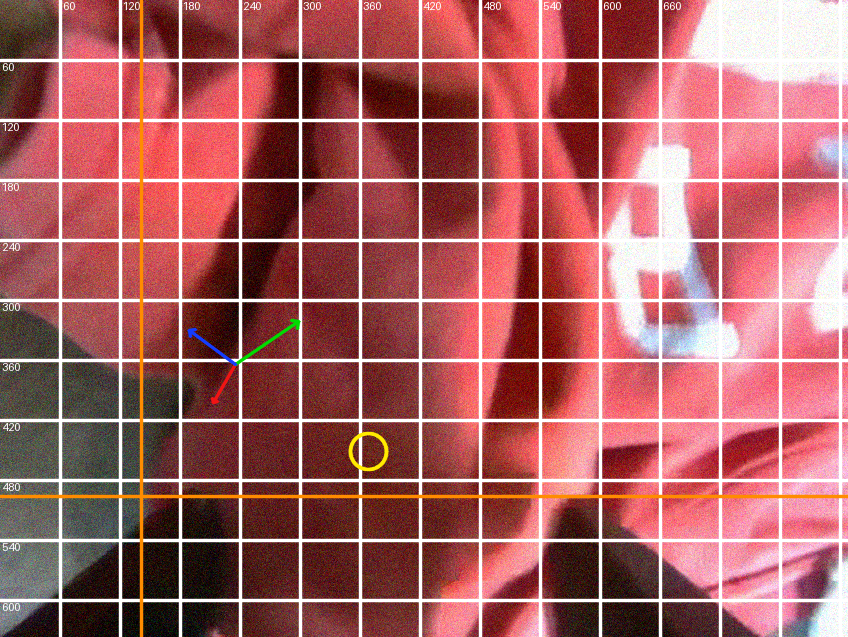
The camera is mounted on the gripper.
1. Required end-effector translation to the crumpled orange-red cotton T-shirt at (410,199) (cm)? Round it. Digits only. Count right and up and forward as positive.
(+0, +3, +3)
